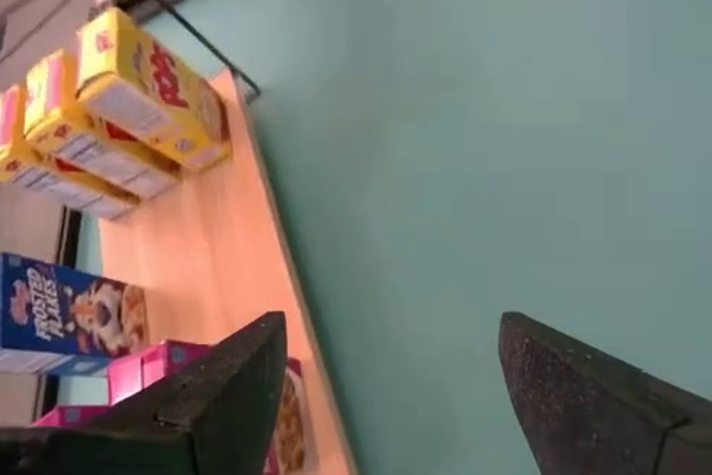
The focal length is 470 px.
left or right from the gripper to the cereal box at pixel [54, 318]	left
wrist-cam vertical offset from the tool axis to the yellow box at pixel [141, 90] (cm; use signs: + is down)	-4.9
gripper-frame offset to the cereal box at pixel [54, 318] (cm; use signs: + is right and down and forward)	(-22.2, 10.4, 19.9)
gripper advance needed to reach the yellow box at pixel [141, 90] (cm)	26.1
